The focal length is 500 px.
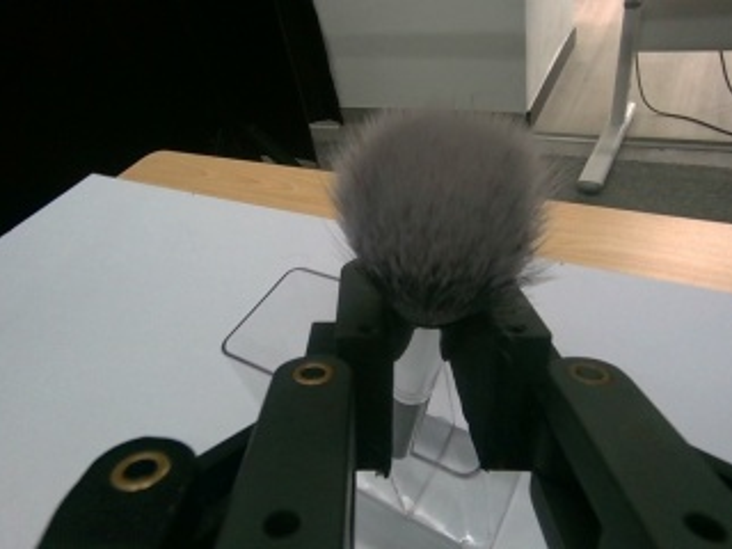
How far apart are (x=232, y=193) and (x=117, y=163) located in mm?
726

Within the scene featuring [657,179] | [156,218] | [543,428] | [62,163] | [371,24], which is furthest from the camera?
[371,24]

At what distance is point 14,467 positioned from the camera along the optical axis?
0.335 meters

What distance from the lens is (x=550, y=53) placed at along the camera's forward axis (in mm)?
1872

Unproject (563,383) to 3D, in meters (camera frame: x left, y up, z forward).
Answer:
(-0.028, -0.015, 0.069)

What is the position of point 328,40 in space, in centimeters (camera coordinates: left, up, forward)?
(14.3, 89.7, 189.5)

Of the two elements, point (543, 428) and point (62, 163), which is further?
point (62, 163)

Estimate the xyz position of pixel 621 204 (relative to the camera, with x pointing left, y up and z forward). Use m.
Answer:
(-0.738, 0.202, 1.423)

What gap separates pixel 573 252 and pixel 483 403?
35.4cm

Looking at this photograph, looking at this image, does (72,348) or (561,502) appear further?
(72,348)

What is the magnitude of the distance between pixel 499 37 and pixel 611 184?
60.2cm

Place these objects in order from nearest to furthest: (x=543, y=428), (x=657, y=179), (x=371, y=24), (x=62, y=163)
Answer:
(x=543, y=428) → (x=62, y=163) → (x=657, y=179) → (x=371, y=24)

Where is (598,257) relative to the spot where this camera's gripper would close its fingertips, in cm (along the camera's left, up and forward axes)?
(-17.3, 2.0, 27.7)

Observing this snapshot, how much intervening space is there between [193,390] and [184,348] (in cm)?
4.3

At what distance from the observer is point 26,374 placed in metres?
0.400

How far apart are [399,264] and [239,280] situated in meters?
0.366

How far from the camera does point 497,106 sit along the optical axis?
1.781 m

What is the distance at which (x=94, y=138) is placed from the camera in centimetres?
109.2

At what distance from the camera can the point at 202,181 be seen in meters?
0.620

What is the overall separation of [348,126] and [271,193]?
161.3 cm

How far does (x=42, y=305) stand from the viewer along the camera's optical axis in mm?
463

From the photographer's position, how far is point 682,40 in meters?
1.370

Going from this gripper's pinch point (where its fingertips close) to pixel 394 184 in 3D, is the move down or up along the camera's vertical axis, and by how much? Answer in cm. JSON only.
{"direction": "up", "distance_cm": 2.1}

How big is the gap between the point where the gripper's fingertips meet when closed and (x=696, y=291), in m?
0.293

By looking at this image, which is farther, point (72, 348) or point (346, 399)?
point (72, 348)

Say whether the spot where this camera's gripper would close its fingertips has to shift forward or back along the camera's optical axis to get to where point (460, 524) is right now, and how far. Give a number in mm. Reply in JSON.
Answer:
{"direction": "forward", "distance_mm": 124}

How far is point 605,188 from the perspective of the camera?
1.494 metres
